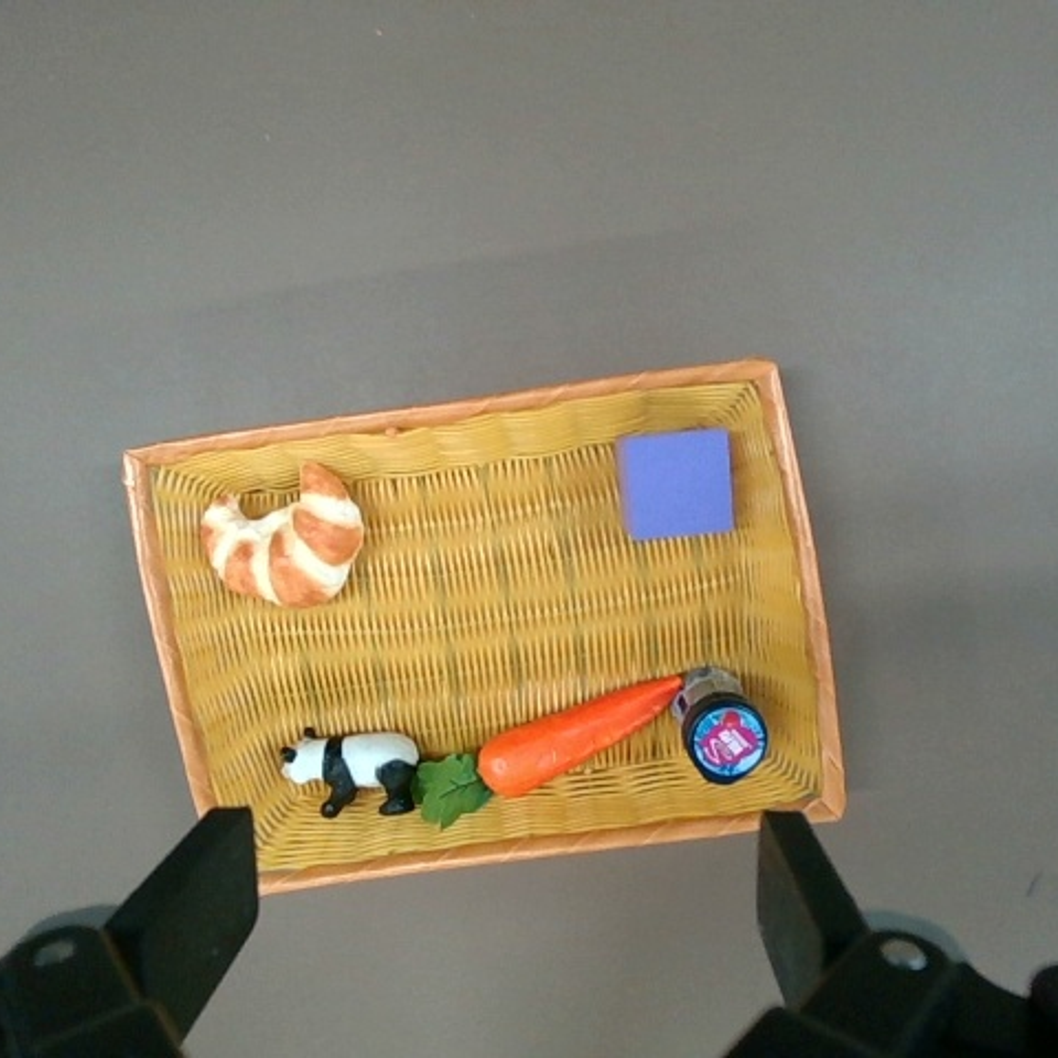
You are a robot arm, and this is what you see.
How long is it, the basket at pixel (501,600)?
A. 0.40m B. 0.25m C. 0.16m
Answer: A
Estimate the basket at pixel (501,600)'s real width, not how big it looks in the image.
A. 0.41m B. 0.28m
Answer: B
